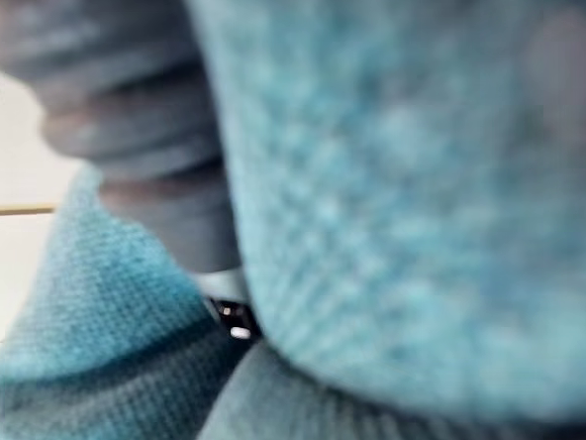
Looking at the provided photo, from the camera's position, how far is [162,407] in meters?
0.067

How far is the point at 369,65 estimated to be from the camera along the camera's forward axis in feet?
0.140

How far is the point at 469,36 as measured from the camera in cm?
3.9

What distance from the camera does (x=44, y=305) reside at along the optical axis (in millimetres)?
73

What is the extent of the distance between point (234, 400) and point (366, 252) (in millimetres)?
42

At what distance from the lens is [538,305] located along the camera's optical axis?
1.70 inches

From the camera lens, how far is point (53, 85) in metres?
0.047

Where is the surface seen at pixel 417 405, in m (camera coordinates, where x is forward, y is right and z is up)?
(0.051, 0.021, -0.032)

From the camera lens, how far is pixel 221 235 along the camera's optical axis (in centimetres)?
6.3

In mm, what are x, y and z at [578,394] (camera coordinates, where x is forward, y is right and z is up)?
(42, 40, -25)

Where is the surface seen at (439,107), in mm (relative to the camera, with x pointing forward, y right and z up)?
(42, 20, 15)

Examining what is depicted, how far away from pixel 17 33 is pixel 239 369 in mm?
71

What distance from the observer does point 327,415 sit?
54 millimetres

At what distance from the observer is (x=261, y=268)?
0.204 ft

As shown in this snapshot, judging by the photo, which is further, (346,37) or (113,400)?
(113,400)

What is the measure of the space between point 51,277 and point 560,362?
104mm

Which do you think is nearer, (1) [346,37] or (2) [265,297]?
(1) [346,37]

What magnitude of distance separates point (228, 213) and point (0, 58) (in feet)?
0.145

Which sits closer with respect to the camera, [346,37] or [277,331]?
[346,37]
